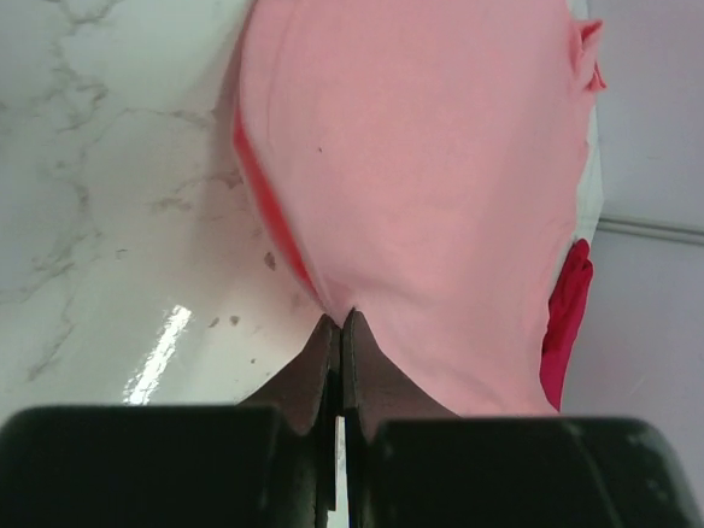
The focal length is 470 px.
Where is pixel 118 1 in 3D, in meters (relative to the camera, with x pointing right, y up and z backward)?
(-0.076, 0.085, -0.151)

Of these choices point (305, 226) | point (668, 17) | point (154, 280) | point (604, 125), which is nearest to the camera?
point (154, 280)

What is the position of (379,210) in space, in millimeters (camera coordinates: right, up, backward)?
(17, 34, -300)

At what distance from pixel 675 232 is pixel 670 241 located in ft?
0.066

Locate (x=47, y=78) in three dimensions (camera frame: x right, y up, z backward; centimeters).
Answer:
(-9.1, 5.6, -13.9)

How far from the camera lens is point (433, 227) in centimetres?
36.7

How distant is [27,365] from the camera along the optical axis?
151 mm

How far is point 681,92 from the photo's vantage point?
628 mm

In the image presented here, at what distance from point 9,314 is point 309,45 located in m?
0.170

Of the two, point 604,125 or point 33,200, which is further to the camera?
point 604,125

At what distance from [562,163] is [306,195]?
49.4cm

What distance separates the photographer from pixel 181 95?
175 mm

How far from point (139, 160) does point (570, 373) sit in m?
0.902

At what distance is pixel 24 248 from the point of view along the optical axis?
5.65 inches

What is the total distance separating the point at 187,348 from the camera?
201 millimetres

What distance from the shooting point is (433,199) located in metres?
0.359

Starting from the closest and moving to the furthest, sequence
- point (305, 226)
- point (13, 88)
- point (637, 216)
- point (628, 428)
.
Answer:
point (628, 428) < point (13, 88) < point (305, 226) < point (637, 216)

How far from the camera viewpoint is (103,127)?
0.508 ft

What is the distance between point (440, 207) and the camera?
37.3cm

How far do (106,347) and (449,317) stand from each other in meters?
0.317

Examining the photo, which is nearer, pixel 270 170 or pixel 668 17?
pixel 270 170

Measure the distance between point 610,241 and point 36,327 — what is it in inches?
40.44

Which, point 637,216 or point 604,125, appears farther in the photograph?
point 637,216
